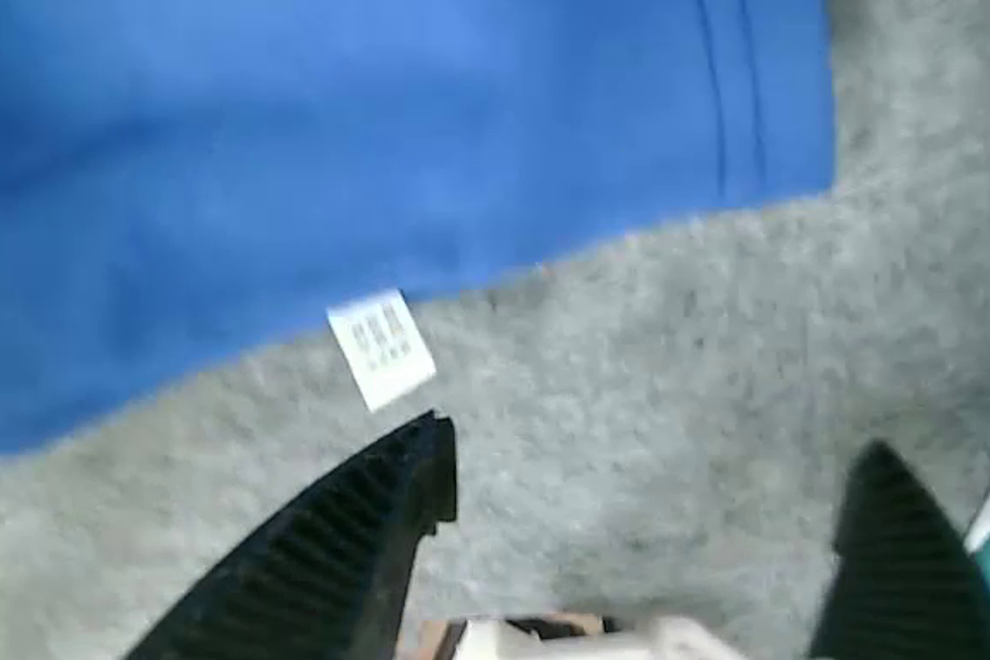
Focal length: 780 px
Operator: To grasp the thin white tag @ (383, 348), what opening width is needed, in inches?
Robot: 0.7 in
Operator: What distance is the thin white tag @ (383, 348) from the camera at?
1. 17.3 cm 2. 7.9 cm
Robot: 1.
